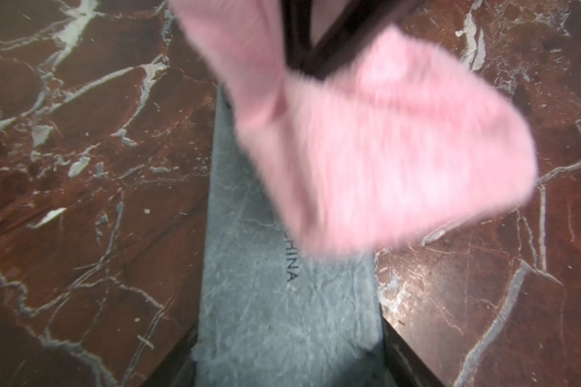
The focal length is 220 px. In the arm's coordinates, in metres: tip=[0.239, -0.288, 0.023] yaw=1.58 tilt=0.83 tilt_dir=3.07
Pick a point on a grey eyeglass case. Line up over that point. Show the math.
Grey eyeglass case: at (283, 308)
Going straight down, the gripper lands at: (291, 321)
Gap right in the picture ≈ -0.005 m
Gap up in the picture ≈ 0.007 m
Picture right, in the arm's axes = (cos(yaw), sin(yaw)) = (cos(1.58), sin(1.58)) = (-0.009, 1.000)
Picture up, in the arm's axes = (-sin(yaw), cos(yaw)) = (-1.000, -0.009)
Move = gap right * picture right + gap up * picture up = -0.005 * (-0.009, 1.000) + 0.007 * (-1.000, -0.009) = (-0.007, -0.005) m
Target = tip + move = (0.239, -0.288) + (-0.007, -0.005) = (0.232, -0.293) m
Length of the move = sqrt((-0.007)^2 + (-0.005)^2) = 0.009 m
Lined up already (within 0.02 m)? 0.009 < 0.02, so yes
